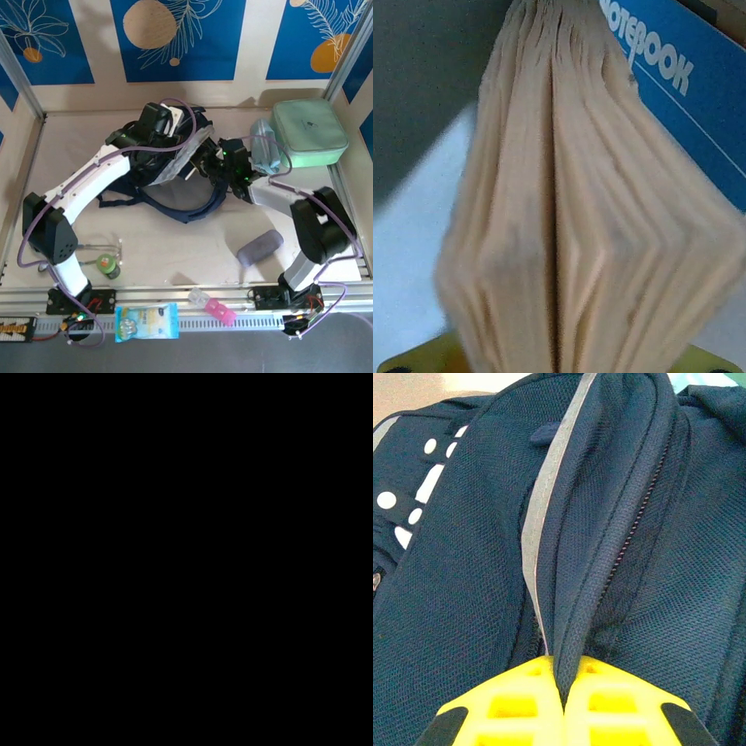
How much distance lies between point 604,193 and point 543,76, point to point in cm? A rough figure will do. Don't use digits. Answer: three centimetres
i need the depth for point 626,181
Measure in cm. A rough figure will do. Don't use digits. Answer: six centimetres
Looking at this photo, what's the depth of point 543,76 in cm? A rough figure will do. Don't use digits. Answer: eight centimetres
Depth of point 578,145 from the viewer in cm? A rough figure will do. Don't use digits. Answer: six centimetres
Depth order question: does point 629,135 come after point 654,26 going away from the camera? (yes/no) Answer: no
